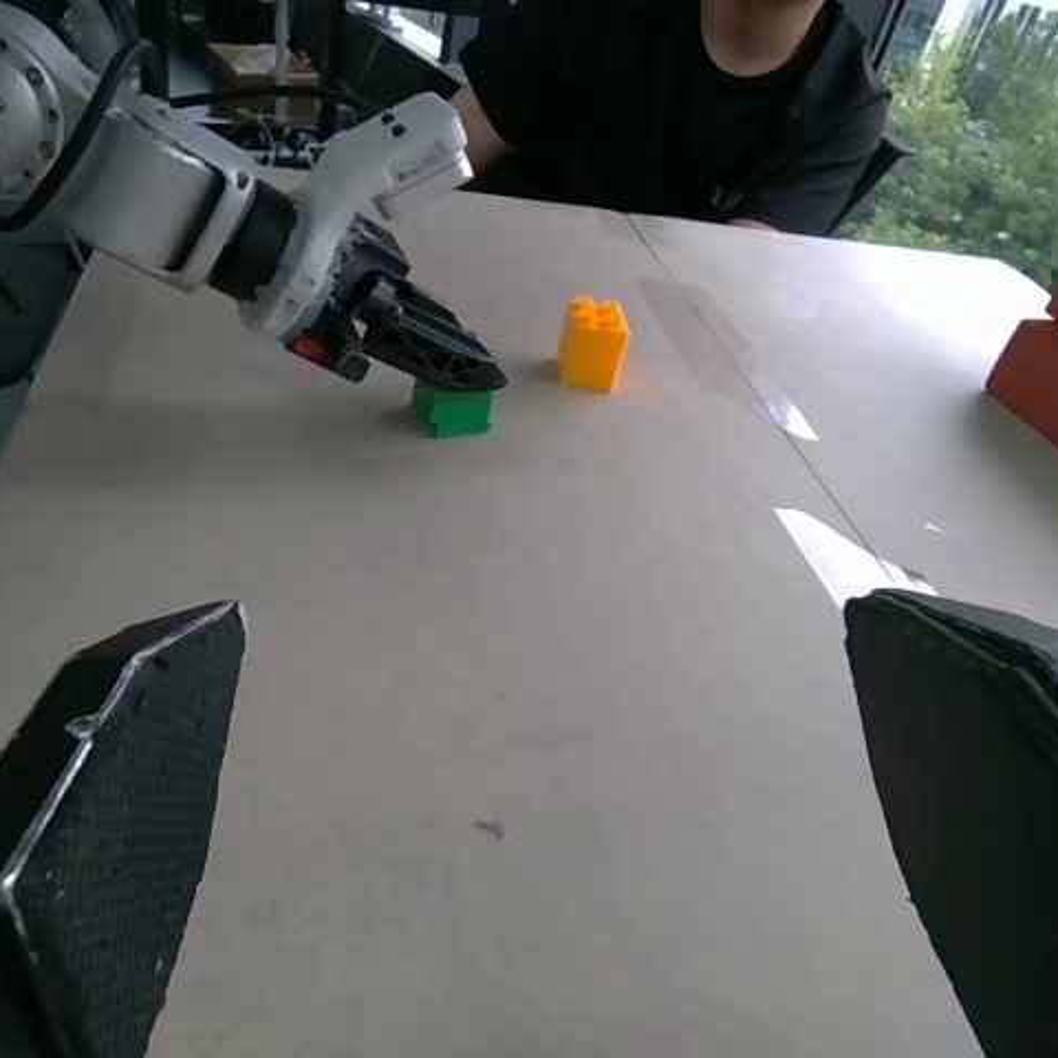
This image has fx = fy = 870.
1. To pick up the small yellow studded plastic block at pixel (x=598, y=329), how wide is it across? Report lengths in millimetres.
roughly 37 mm
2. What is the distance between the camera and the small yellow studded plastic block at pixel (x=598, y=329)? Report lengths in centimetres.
roughly 46.2 cm
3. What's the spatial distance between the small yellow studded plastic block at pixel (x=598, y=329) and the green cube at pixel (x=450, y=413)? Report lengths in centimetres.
roughly 10.6 cm
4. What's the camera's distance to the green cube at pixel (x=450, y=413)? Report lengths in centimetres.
roughly 41.0 cm
